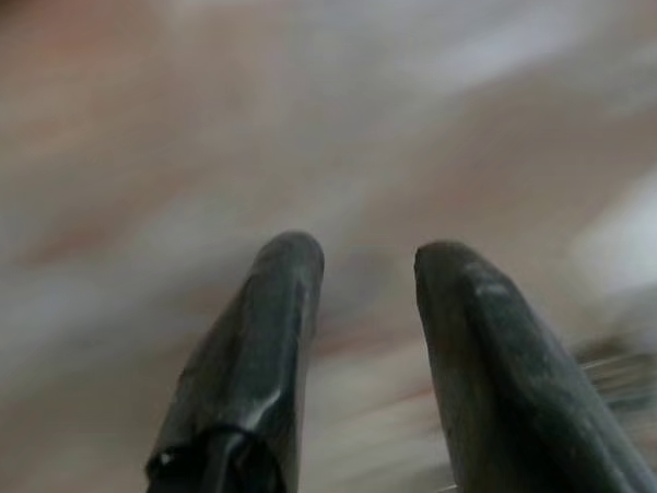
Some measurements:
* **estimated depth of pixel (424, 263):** 89 millimeters
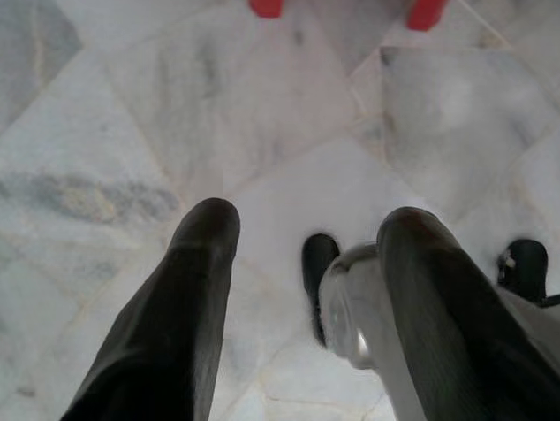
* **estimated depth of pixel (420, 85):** 655 millimeters
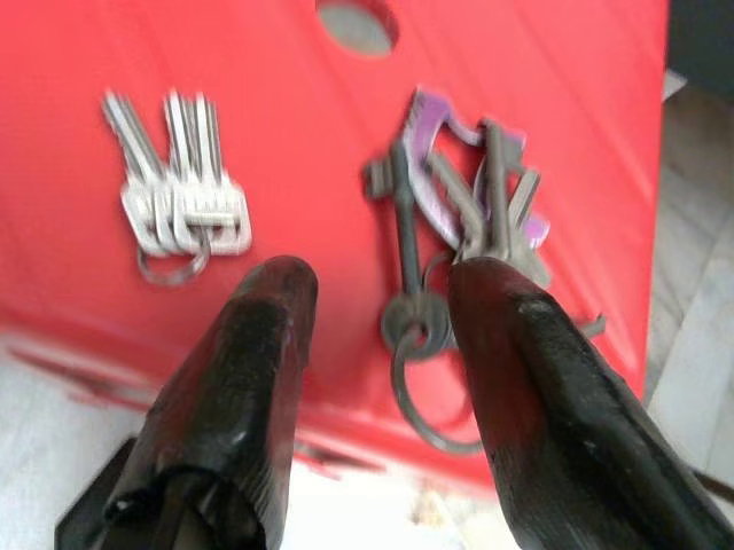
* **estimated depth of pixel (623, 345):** 159 millimeters
